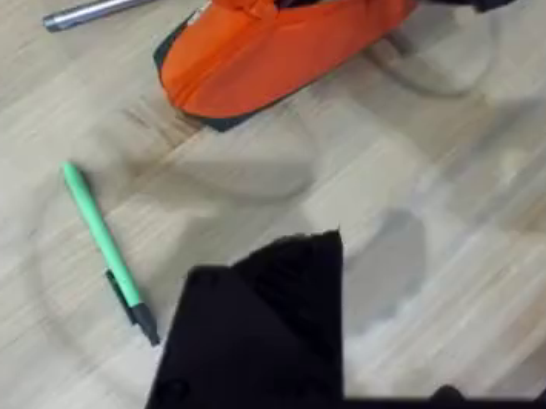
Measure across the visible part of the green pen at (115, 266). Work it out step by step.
Real span: about 14.4 cm
Edge pixels: (65, 163), (153, 344)
Span in the image = sqrt((153 - 65)^2 + (344 - 163)^2) = 201 px
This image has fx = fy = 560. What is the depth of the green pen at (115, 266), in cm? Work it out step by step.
Distance = focal length * real span / span in the image = 560 * 14.4 / 201 = 40.1 cm
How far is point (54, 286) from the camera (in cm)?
39.8
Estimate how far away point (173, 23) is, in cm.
42.3
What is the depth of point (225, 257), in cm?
43.0
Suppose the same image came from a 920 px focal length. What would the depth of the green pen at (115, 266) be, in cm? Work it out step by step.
Distance = focal length * real span / span in the image = 920 * 14.4 / 201 = 65.9 cm
